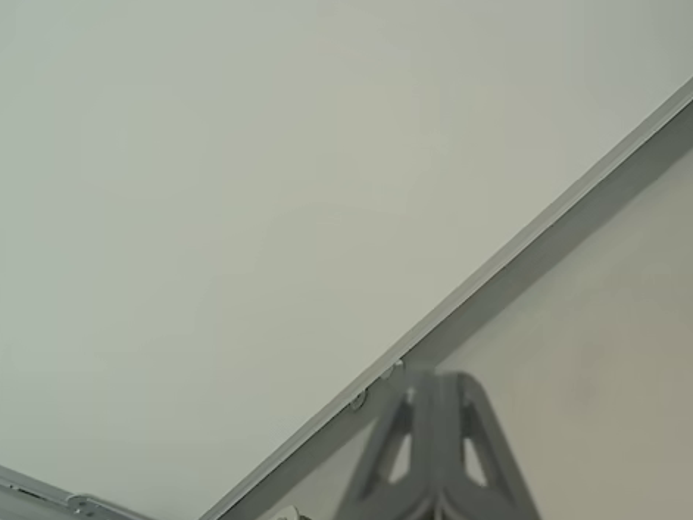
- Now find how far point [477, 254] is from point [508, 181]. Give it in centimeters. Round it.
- approx 9 cm
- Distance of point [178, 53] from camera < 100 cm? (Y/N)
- Y
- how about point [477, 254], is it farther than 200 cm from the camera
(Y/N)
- N
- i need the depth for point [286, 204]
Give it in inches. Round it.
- I'd say 30 in.
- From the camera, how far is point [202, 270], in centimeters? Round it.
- Roughly 81 cm from the viewpoint.
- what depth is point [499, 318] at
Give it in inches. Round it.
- It's roughly 35 in from the lens.
